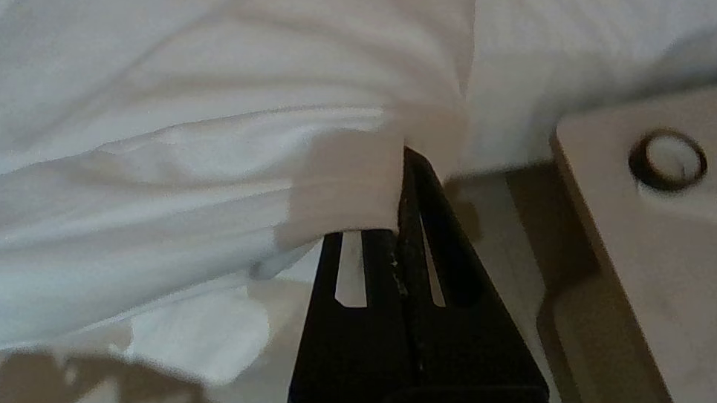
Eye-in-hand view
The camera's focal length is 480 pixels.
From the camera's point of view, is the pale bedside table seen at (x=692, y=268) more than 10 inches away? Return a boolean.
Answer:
True
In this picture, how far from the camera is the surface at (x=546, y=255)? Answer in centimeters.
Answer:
That's 91 centimeters.
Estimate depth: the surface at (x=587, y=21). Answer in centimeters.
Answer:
I'd estimate 45 centimeters.
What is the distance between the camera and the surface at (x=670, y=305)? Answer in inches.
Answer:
Somewhere near 16 inches.
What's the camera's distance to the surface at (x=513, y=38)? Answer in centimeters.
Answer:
Close to 44 centimeters.
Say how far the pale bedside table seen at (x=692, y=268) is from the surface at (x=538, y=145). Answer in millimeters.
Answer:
roughly 218 millimeters
